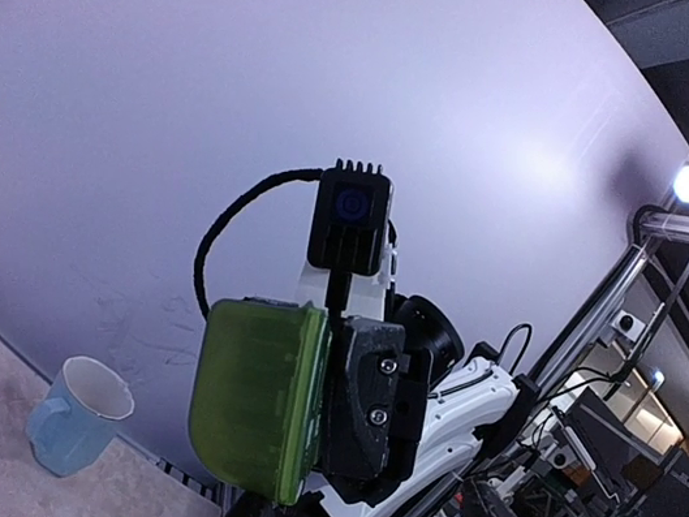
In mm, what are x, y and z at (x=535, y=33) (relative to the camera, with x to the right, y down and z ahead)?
(278, -335, 584)

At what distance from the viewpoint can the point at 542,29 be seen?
0.584 m

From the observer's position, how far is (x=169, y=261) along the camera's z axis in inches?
22.11

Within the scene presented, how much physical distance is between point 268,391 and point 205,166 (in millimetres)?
512

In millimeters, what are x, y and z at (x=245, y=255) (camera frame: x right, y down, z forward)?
(-125, -4, 575)

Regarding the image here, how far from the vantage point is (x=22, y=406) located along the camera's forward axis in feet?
1.342

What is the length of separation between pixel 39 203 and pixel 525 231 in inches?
26.68

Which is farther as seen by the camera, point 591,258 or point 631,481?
point 631,481

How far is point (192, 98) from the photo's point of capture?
53.2 cm

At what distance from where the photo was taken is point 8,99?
48.8cm

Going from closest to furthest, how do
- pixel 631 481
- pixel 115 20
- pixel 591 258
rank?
pixel 115 20, pixel 591 258, pixel 631 481

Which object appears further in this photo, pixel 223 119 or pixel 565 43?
pixel 565 43

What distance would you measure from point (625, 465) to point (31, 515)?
12.780 ft

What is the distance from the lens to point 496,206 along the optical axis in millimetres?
618

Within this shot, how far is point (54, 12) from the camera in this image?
47.9 centimetres

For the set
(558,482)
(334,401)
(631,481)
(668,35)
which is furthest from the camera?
(558,482)

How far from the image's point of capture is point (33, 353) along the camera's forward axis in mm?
546

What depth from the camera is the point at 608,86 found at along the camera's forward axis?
615 millimetres

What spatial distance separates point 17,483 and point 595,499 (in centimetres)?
387.6

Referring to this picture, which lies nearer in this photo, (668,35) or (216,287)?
(216,287)

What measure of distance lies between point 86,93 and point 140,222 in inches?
7.40

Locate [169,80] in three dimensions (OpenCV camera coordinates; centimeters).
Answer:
(-22.0, -22.5, 52.4)

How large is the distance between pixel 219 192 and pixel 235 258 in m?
0.086
